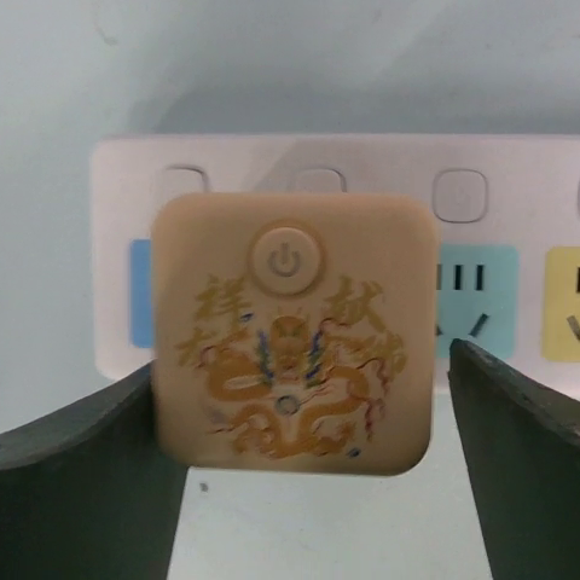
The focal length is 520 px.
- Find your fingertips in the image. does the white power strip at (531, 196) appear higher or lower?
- higher
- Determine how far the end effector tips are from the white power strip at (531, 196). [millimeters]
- 74 mm
